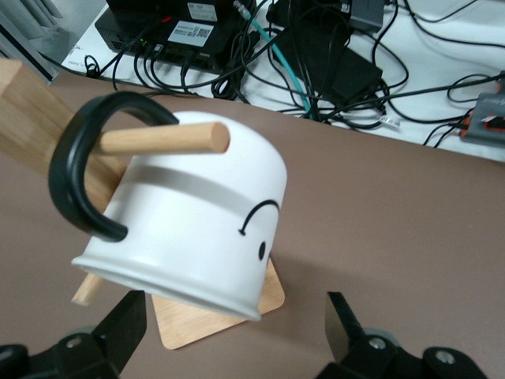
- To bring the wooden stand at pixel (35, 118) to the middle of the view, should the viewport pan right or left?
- left
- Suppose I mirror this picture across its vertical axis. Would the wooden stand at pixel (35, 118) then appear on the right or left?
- right
